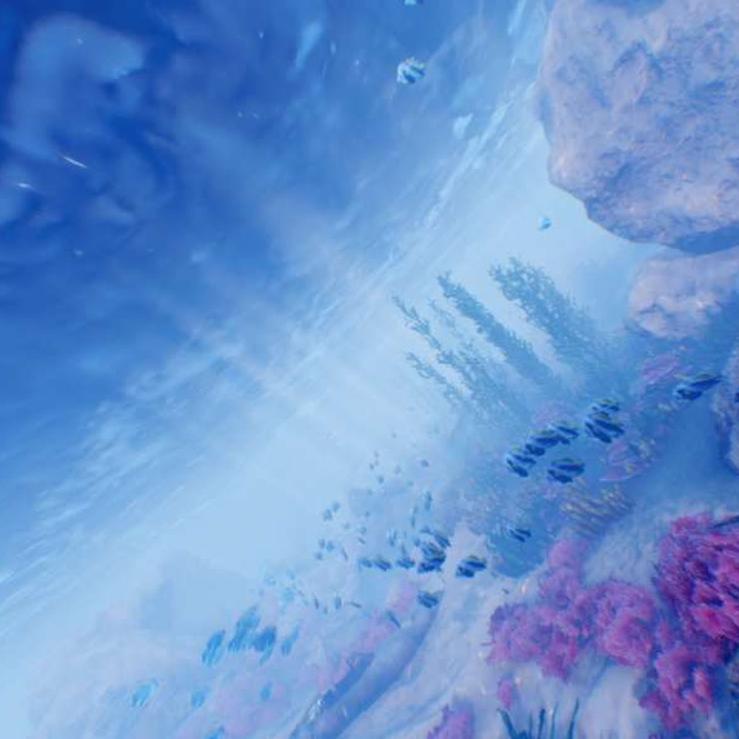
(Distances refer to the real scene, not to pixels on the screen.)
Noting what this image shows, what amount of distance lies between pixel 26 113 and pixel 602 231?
42222 millimetres

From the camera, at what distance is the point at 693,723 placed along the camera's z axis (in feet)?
16.5

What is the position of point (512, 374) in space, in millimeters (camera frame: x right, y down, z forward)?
(8846, 265, 25003)

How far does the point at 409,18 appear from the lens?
10.6 metres

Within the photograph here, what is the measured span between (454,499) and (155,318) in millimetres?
14005

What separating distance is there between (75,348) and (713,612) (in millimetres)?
13614

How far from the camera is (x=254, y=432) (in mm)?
38305

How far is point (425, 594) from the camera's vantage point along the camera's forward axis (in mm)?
8650

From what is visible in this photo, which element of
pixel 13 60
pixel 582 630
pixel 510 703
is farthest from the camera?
pixel 510 703

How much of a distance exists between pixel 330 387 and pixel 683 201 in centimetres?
4593

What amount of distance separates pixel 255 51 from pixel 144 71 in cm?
242

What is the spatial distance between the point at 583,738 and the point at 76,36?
12947 millimetres

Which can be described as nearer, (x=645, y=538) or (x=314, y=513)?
(x=645, y=538)

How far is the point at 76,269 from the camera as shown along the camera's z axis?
8.86 meters

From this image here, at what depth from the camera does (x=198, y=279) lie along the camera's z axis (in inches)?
495

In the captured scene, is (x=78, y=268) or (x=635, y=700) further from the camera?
(x=78, y=268)

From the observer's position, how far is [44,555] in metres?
21.4

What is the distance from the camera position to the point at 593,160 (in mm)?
11306

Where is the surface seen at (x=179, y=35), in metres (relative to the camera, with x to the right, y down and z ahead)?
(-3.28, -5.76, 6.70)

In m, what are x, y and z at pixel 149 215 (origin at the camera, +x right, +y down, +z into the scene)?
(-5.15, -3.61, 9.20)

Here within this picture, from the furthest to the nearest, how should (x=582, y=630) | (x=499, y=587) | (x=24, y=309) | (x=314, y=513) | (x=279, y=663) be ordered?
(x=314, y=513) > (x=279, y=663) > (x=499, y=587) > (x=24, y=309) > (x=582, y=630)

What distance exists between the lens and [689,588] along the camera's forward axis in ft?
15.0

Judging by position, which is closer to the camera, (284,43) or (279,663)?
(284,43)
